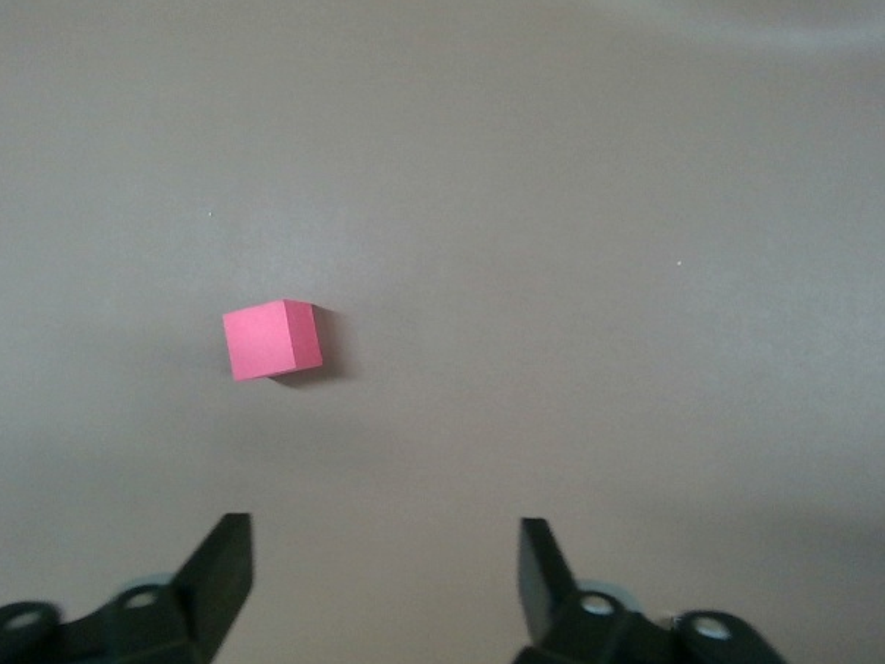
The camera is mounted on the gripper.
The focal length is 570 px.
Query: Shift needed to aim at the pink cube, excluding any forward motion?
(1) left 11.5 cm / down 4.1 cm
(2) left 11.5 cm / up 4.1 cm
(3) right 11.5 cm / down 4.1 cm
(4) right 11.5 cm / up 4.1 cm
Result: 2
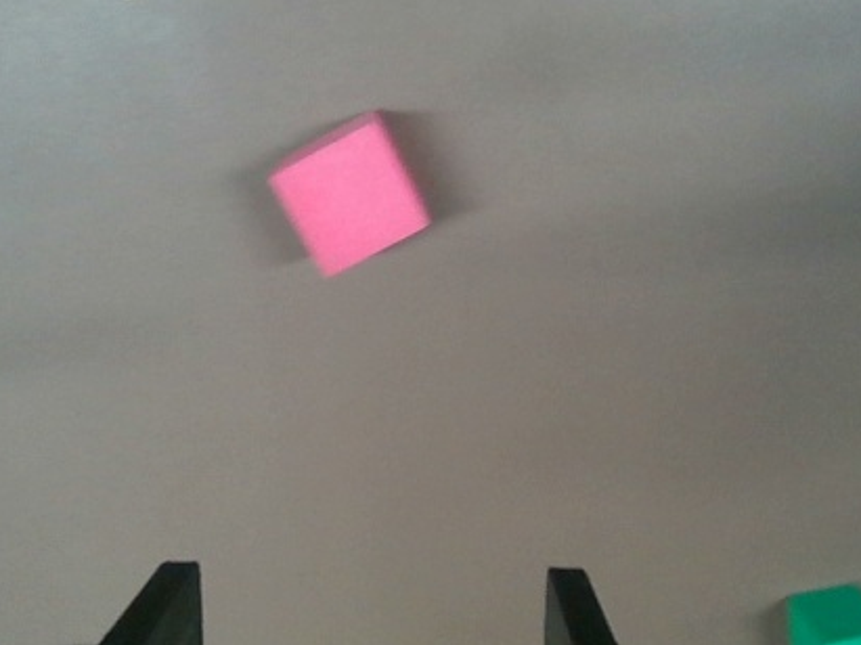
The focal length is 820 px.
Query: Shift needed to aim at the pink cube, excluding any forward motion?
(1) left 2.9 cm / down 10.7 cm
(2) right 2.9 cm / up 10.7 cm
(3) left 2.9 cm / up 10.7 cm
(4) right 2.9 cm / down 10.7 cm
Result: 3
